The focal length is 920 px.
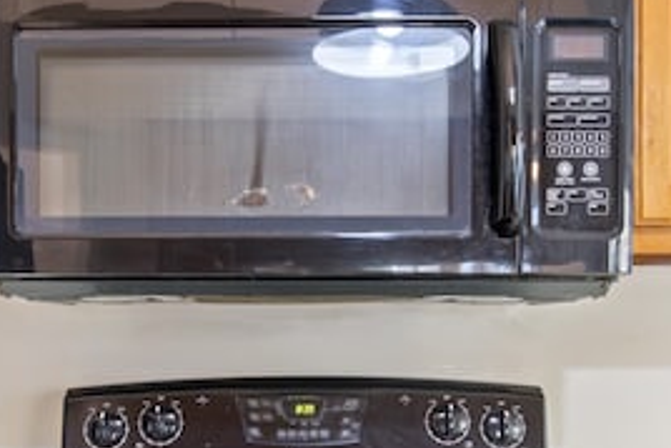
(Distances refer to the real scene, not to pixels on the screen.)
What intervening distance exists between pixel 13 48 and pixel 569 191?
0.64 m

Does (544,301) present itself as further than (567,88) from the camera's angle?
Yes

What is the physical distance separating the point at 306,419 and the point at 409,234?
1.21 feet

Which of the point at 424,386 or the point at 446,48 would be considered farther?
the point at 424,386

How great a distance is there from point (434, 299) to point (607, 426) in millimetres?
353

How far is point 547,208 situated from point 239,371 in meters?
0.61

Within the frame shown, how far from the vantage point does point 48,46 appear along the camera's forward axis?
1.07 m

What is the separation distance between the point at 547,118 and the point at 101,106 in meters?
0.50

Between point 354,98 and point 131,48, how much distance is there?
26cm

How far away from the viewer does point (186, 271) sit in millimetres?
1042

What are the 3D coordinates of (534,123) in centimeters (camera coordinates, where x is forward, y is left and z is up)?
(105, -22, 11)

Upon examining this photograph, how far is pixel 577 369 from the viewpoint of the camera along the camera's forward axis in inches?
57.0

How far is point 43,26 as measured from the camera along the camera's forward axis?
3.51 ft

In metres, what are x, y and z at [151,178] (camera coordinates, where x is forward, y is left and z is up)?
(1.06, 0.21, 0.05)

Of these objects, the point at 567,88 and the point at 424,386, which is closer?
the point at 567,88

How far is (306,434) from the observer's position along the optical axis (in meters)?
1.26

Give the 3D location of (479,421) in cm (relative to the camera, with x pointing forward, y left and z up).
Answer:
(126, -20, -28)

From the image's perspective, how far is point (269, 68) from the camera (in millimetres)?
1074

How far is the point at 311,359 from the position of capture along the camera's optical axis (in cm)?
144

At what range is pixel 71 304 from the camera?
1436 millimetres

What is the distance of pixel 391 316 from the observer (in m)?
1.46
